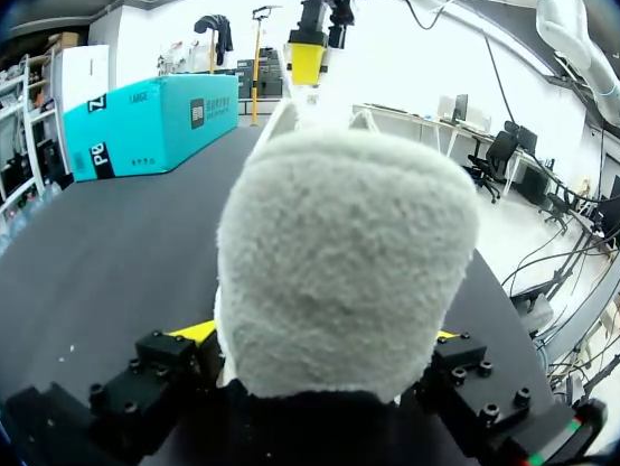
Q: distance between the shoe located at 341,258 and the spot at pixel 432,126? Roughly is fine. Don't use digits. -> three hundred eight centimetres
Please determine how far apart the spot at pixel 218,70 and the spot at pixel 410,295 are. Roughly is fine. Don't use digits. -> two hundred ninety-two centimetres
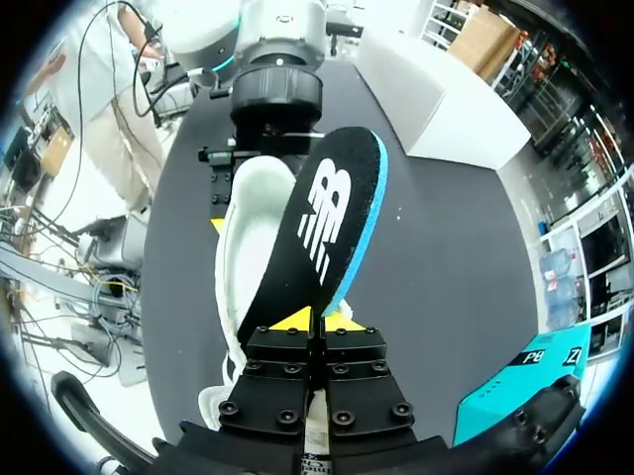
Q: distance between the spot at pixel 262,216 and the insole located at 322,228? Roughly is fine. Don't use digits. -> eight centimetres
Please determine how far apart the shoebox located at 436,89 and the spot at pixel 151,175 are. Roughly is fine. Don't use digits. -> one hundred twenty-eight centimetres
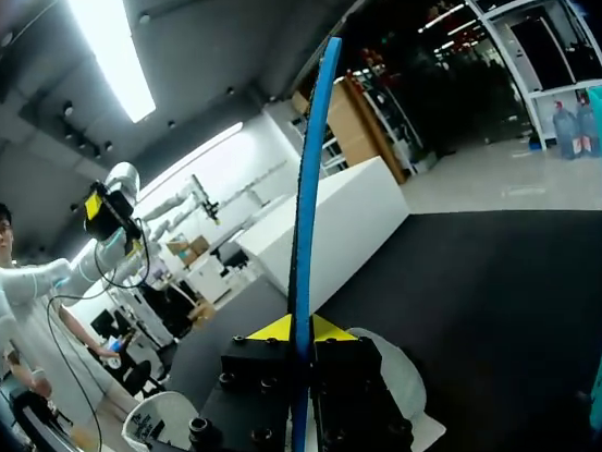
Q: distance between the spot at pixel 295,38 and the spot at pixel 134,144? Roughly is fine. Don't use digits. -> three hundred fifty-nine centimetres
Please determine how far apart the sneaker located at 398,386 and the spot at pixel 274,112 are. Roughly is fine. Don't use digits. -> five hundred fifty-eight centimetres
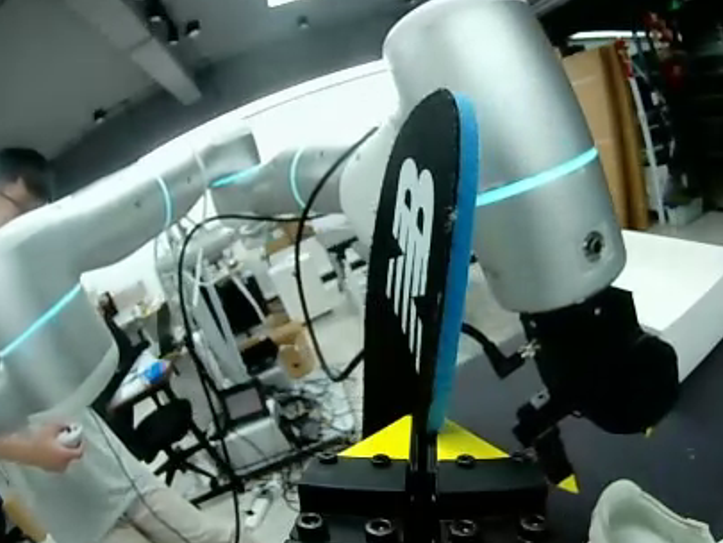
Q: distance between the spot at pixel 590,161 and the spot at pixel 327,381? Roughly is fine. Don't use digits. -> two hundred forty-one centimetres
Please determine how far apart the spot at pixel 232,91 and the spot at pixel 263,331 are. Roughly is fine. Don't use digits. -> three hundred five centimetres
